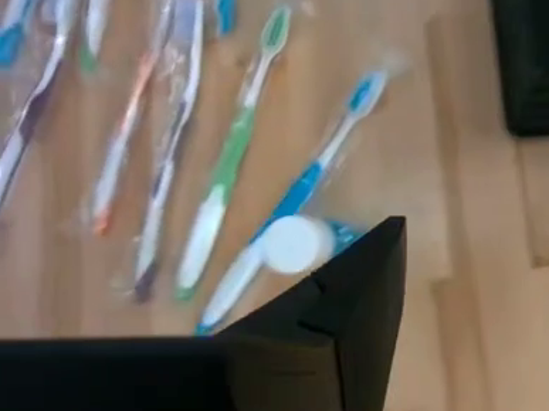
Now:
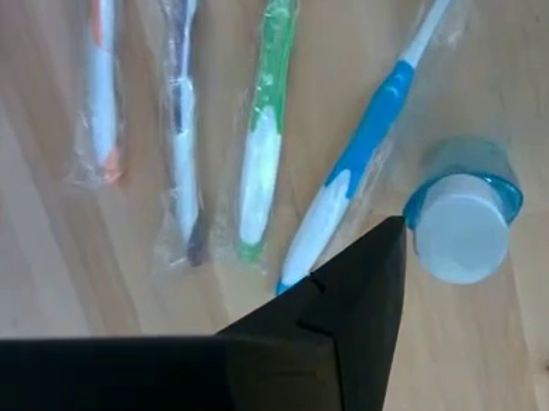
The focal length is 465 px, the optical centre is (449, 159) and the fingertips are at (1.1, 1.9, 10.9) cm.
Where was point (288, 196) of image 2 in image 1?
[220, 256]
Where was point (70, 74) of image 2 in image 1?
[93, 159]
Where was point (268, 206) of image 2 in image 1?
[205, 260]
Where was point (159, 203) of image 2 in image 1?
[125, 247]
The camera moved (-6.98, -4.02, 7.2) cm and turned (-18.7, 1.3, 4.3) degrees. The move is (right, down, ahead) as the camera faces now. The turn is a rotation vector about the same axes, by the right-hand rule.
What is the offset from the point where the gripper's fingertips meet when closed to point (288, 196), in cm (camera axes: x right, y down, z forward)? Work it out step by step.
In image 1: (220, 256)
Lens distortion: small
With the camera's turn undone = (220, 256) rotated by (18.7, -1.3, -4.3) degrees = (214, 120)
Disparity in y = 120 - 196 = -76 px
Pixels from centre = 120 - 159 = -39 px
Depth = (focal length × move down - pixels from centre × move ahead) / disparity = (465 × (-4.02) - (-39) × 7.2) / (-76) = (-1869.3 - (-280.8)) / (-76) = -1588.5 / (-76) = 20.9 cm
Right of the camera = (x - centre x) × depth / focal length = (288 - 449) × 20.9 / 465 = -7.2 cm
Down from the camera = (y - centre y) × depth / focal length = (196 - 159) × 20.9 / 465 = 1.7 cm
From the fingertips = (right, down, depth) - fingertips = (-7.2, 1.7, 20.9) - (1.1, 1.9, 10.9) = (-8.3, -0.2, 10.0) cm
Between the fingers? no
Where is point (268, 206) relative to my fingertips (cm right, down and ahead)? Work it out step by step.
In image 1: (205, 260)
Lens distortion: small
With the camera's turn undone = (205, 260) rotated by (18.7, -1.3, -4.3) degrees = (200, 125)
Disparity in y = 125 - 206 = -81 px
Pixels from centre = 125 - 159 = -34 px
Depth = (focal length × move down - pixels from centre × move ahead) / disparity = (465 × (-4.02) - (-34) × 7.2) / (-81) = (-1869.3 - (-244.8)) / (-81) = -1624.5 / (-81) = 20.1 cm
Right of the camera = (x - centre x) × depth / focal length = (268 - 449) × 20.1 / 465 = -7.8 cm
Down from the camera = (y - centre y) × depth / focal length = (206 - 159) × 20.1 / 465 = 2.0 cm
From the fingertips = (right, down, depth) - fingertips = (-7.8, 2.0, 20.1) - (1.1, 1.9, 10.9) = (-8.9, 0.1, 9.2) cm
Between the fingers? no
